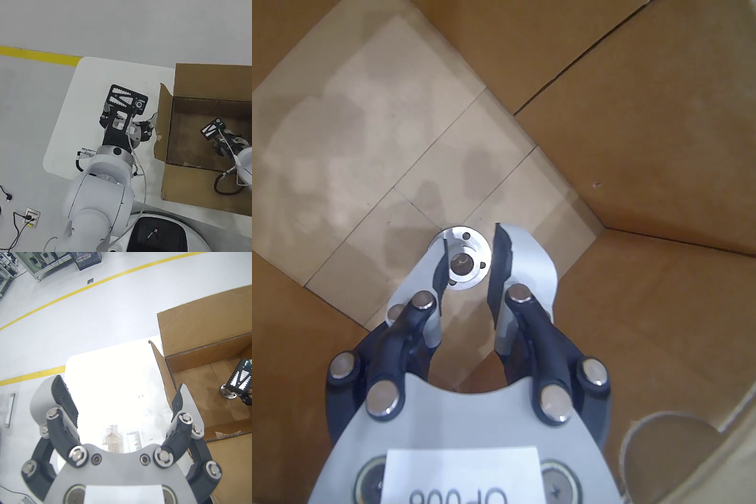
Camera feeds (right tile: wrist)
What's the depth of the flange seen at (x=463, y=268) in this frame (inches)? 7.6 inches
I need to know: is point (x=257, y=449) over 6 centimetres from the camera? Yes
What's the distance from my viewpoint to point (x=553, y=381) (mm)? 64 millimetres
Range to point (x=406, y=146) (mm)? 167 millimetres
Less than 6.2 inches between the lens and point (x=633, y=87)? Yes
